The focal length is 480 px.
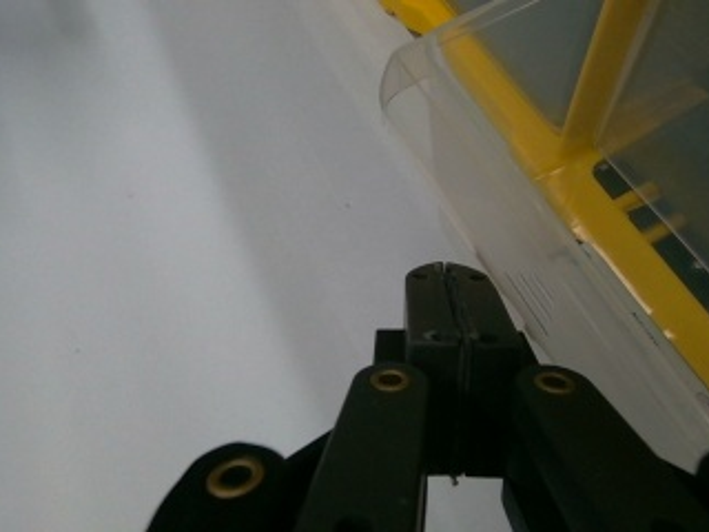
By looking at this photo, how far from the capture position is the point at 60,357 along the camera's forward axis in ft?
0.703

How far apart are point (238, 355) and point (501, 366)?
0.140m

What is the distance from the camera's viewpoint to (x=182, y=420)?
0.191 metres

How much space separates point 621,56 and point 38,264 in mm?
255

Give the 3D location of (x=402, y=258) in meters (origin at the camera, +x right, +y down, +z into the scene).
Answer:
(0.020, -0.003, 0.199)

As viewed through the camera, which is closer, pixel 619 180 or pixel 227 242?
pixel 619 180

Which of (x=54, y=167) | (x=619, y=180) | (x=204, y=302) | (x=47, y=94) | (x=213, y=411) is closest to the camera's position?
(x=619, y=180)

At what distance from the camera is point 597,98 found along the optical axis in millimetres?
150

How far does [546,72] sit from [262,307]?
142 mm

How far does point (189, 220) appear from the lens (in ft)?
0.752

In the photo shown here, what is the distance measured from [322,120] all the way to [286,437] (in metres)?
0.146

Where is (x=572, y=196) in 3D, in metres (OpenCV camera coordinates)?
(0.080, -0.025, 0.169)

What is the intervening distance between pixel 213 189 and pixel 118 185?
5.2 centimetres

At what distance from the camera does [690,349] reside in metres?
0.142

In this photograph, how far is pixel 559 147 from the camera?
0.172m

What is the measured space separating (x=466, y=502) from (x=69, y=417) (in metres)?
0.158

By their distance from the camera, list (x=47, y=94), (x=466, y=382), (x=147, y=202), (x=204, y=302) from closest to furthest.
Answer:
(x=466, y=382) → (x=204, y=302) → (x=147, y=202) → (x=47, y=94)

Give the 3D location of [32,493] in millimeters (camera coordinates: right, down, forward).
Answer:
(-122, 86, 193)

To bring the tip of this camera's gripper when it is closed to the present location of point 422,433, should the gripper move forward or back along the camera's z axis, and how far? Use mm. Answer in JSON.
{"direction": "back", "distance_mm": 50}

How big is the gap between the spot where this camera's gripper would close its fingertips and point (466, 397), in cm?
3.6

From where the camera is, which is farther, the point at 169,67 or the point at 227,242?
the point at 169,67

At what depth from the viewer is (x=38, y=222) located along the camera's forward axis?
24.8cm

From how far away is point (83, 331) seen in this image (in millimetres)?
217

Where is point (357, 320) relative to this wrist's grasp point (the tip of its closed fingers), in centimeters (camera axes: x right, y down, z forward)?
(-1.7, 1.5, 8.1)

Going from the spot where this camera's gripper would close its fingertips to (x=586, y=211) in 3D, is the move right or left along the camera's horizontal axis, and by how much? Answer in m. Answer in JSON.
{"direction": "right", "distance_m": 0.064}

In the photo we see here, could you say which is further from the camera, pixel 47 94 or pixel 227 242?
pixel 47 94

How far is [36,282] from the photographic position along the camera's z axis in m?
0.233
